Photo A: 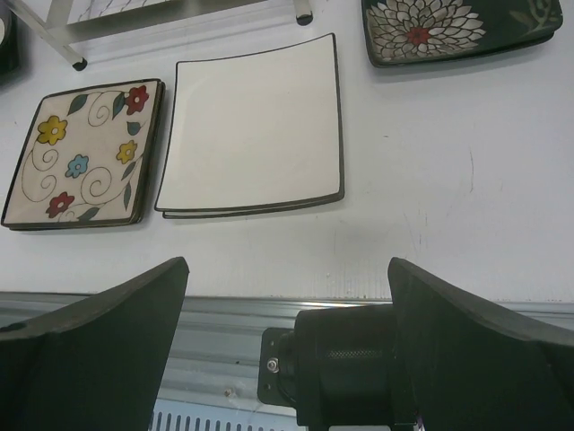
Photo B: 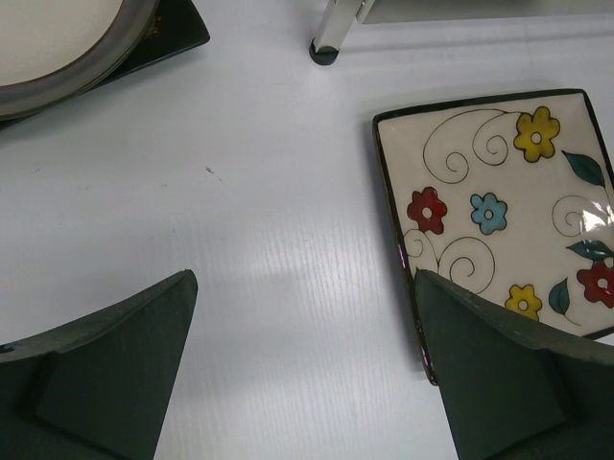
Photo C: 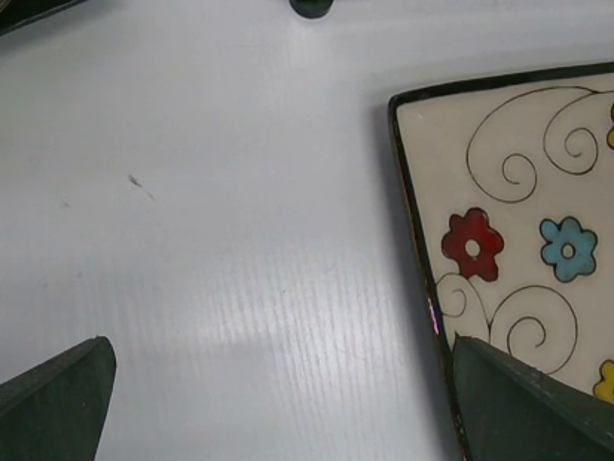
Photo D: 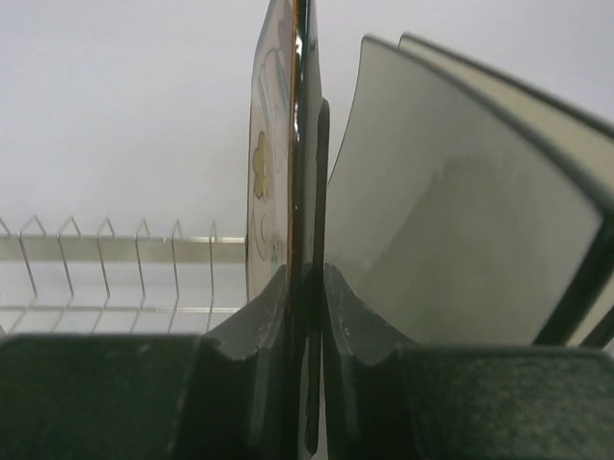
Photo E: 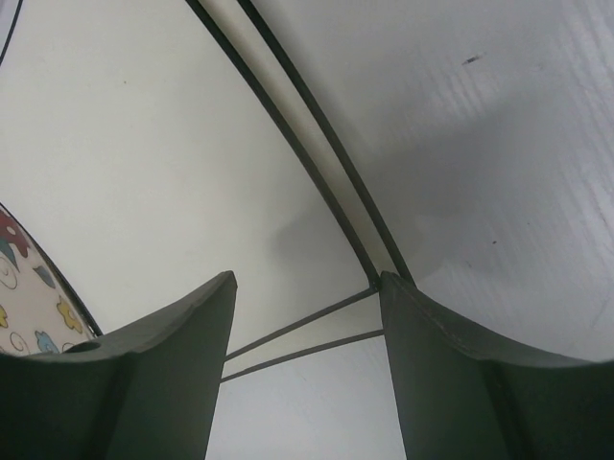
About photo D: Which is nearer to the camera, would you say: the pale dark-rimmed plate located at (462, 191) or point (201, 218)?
The pale dark-rimmed plate located at (462, 191)
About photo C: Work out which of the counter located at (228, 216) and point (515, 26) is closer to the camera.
The counter located at (228, 216)
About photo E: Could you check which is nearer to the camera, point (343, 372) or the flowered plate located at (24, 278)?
Point (343, 372)
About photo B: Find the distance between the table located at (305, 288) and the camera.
11.1 inches
